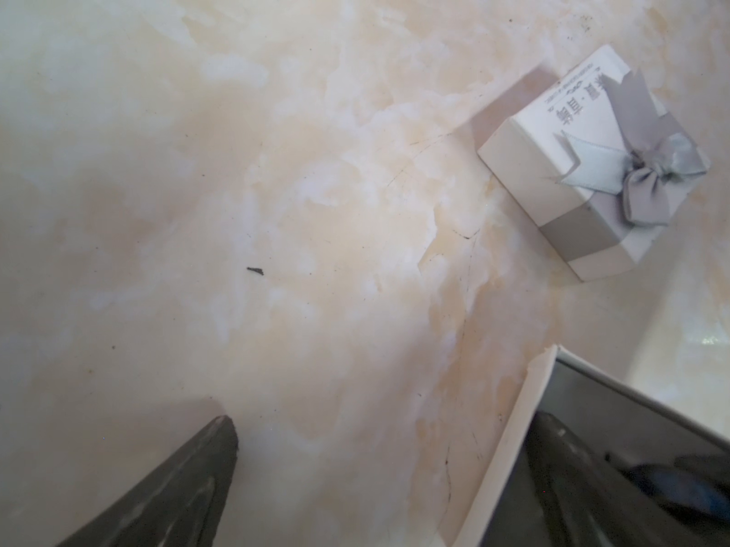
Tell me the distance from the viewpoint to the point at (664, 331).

14.1 cm.

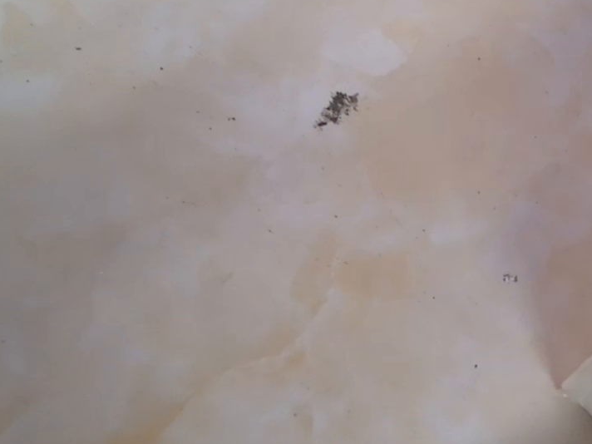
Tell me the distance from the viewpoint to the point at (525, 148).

13.3 cm.

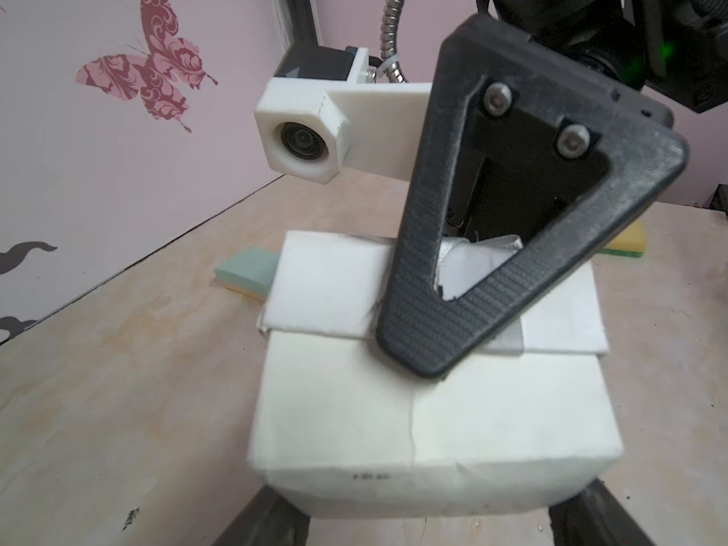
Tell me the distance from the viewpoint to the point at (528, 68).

8.3 cm.

